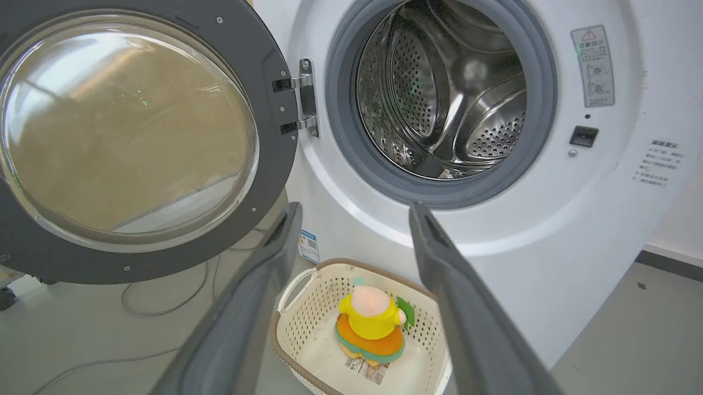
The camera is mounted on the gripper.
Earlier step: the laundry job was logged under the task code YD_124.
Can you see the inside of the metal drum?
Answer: Yes, you can.
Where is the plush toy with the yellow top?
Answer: It is in the cream-coloured basket.
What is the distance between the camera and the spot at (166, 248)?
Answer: Roughly 16.5 inches.
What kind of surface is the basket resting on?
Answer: It is resting on a plain grey floor.
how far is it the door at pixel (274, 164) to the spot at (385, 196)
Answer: Roughly 8.3 inches.
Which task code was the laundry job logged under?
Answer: YD_124
